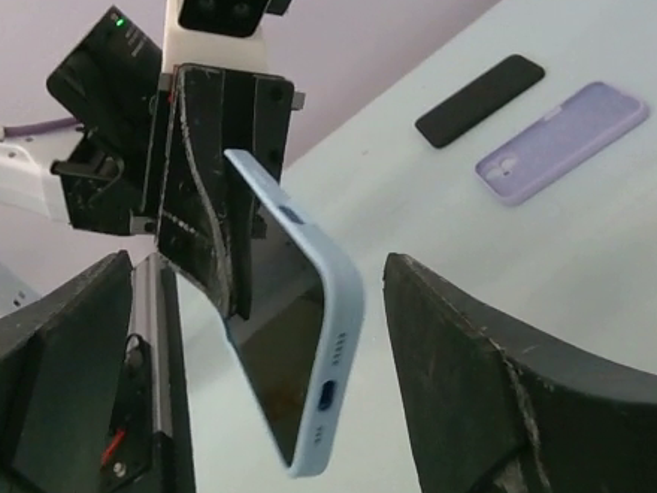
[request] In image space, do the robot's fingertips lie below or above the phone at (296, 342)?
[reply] above
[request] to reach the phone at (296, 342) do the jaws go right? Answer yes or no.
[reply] yes
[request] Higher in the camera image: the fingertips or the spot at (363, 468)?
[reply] the fingertips
